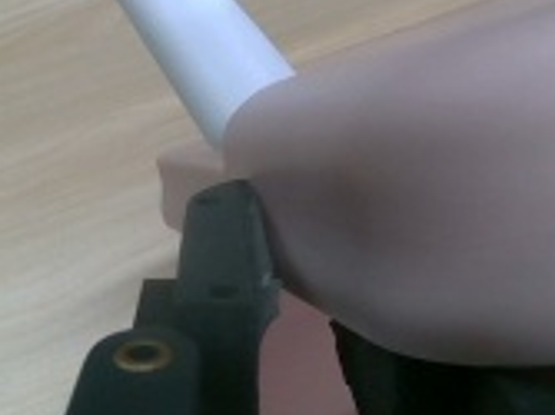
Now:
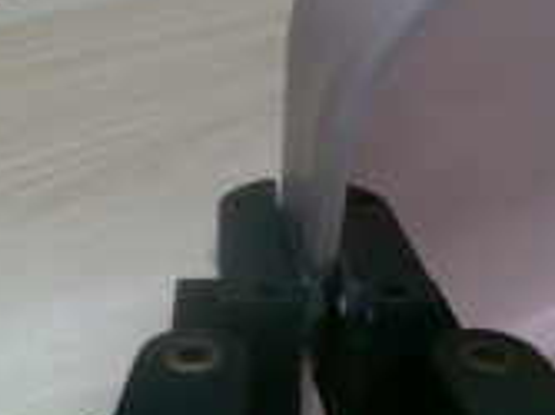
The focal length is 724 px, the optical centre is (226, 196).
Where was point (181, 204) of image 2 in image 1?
[95, 61]
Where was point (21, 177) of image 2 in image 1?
out of view
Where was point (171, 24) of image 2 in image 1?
out of view
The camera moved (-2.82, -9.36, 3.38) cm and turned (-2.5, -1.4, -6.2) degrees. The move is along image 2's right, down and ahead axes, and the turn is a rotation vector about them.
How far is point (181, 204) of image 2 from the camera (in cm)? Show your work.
In image 1: (95, 61)
Lens distortion: small
Corrected for the turn = (95, 61) rotated by (2.5, 1.4, 6.2) degrees = (129, 16)
Parallax in y = 16 − 204 = -188 px
Pixels from centre = 16 − 196 = -180 px
Depth = (focal length × move down − pixels from centre × move ahead) / parallax = (724 × (-9.36) − (-180) × 3.38) / (-188) = (-6776.64 − (-608.4)) / (-188) = -6168.24 / (-188) = 32.8 cm
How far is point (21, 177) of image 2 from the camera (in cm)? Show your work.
In image 1: out of view, so can't triangulate
Estimated depth ≈ 32.1 cm
